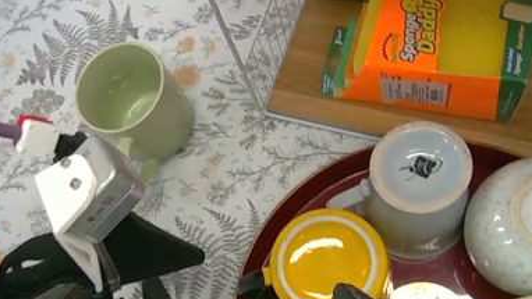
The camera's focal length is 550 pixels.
Query: After img = np.fliplr(img), which side of the pale green ceramic mug at (130, 99) is the yellow mug at (327, 248) on, right or left?
Result: left
Query: Sweeping your eyes right to left across the picture, which one do you see second, the yellow mug at (327, 248) or the pale green ceramic mug at (130, 99)?
Result: the pale green ceramic mug
